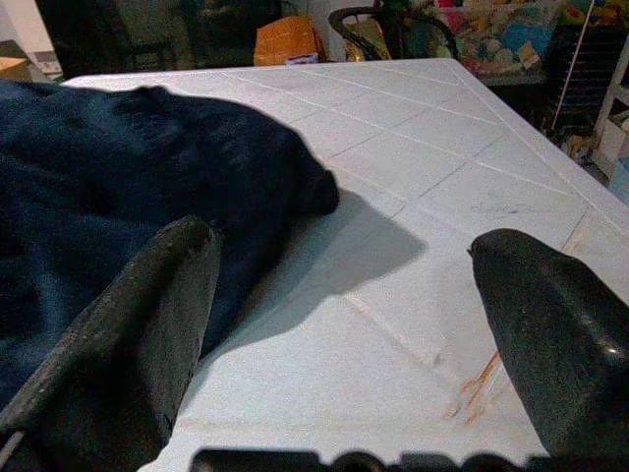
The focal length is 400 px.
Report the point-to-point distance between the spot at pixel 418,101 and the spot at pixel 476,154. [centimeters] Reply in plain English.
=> Just about 18.6 centimetres.
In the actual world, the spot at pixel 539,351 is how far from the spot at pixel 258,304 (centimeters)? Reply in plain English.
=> It comes to 19.3 centimetres.
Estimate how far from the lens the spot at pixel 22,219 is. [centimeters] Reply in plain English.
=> It's about 19.0 centimetres away.
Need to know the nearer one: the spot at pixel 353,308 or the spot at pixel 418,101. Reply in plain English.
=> Closer: the spot at pixel 353,308
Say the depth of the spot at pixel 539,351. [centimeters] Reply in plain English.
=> Its depth is about 7.6 centimetres.
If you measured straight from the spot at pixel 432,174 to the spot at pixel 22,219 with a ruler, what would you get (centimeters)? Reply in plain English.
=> The distance is about 32.4 centimetres.
